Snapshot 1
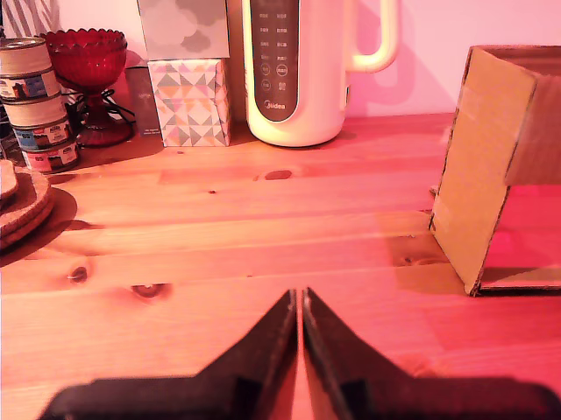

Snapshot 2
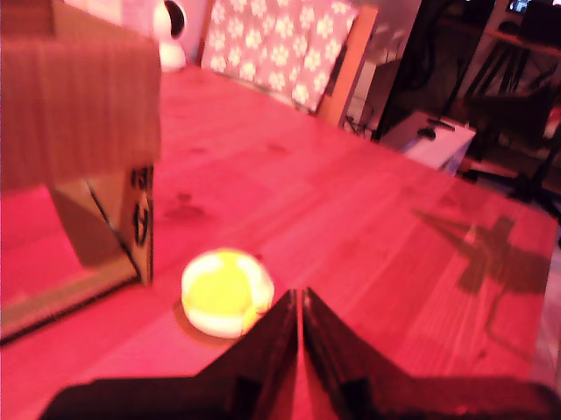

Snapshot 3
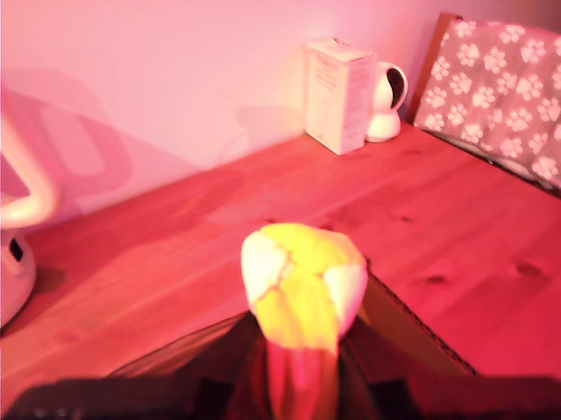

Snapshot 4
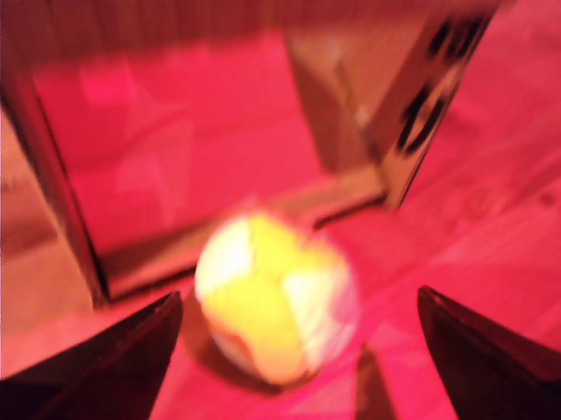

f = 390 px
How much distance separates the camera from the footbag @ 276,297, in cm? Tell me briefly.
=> The footbag @ 276,297 is at a depth of 11.3 cm.
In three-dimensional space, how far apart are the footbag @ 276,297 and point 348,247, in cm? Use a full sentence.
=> The segment joining the footbag @ 276,297 and point 348,247 has a length of 8.2 cm.
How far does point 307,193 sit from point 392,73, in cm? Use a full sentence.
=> Measured point to point, point 392,73 and point 307,193 are 6.5 cm apart.
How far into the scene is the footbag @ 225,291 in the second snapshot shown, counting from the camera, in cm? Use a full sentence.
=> In camera coordinates, the footbag @ 225,291 in the second snapshot shown has a depth of 25.6 cm.
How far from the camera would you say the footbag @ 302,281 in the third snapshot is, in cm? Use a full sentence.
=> The footbag @ 302,281 in the third snapshot appears at a camera distance of 10.1 cm.
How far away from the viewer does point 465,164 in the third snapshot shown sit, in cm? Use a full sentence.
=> The camera sees point 465,164 in the third snapshot shown at a depth of 60.0 cm.
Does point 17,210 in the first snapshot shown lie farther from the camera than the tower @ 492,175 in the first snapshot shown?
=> Yep.
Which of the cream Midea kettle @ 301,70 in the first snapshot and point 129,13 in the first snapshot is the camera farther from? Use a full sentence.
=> Of the two, the cream Midea kettle @ 301,70 in the first snapshot and point 129,13 in the first snapshot, the farther is point 129,13 in the first snapshot.
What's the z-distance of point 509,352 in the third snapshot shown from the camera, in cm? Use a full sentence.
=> Point 509,352 in the third snapshot shown appears at a camera distance of 37.0 cm.
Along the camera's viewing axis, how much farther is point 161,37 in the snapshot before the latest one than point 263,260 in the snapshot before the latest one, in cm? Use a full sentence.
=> How much farther point 161,37 in the snapshot before the latest one is than point 263,260 in the snapshot before the latest one from the camera: 34.6 cm.
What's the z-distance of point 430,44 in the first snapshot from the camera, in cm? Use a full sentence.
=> Seen from the camera, point 430,44 in the first snapshot lies at a depth of 66.5 cm.
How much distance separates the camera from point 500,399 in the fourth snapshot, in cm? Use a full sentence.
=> The camera is separated from point 500,399 in the fourth snapshot by 8.5 cm.
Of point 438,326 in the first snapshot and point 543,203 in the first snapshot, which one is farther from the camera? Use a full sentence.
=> Given point 543,203 in the first snapshot and point 438,326 in the first snapshot, the farther one from the lens is point 543,203 in the first snapshot.
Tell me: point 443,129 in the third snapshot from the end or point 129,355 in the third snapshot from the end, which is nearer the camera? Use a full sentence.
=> Comparing how far point 443,129 in the third snapshot from the end and point 129,355 in the third snapshot from the end are from the camera, the nearer is point 129,355 in the third snapshot from the end.
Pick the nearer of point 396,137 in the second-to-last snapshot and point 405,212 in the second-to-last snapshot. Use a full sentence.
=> Of point 396,137 in the second-to-last snapshot and point 405,212 in the second-to-last snapshot, nearest the camera position is point 405,212 in the second-to-last snapshot.
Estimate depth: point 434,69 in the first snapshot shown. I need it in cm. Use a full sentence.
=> The range from the camera to point 434,69 in the first snapshot shown is 68.8 cm.
